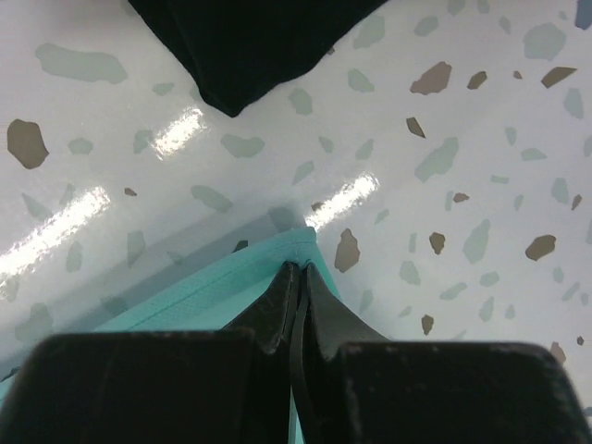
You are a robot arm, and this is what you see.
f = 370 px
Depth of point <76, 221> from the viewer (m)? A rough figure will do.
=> 0.16 metres.
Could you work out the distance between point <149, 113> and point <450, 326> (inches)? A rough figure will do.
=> 7 inches.
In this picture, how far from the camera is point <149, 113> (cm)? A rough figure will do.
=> 15 centimetres.
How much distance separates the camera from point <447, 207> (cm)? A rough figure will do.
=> 19 centimetres.
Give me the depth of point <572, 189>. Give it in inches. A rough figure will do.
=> 8 inches.
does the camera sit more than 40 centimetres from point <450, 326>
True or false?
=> False.
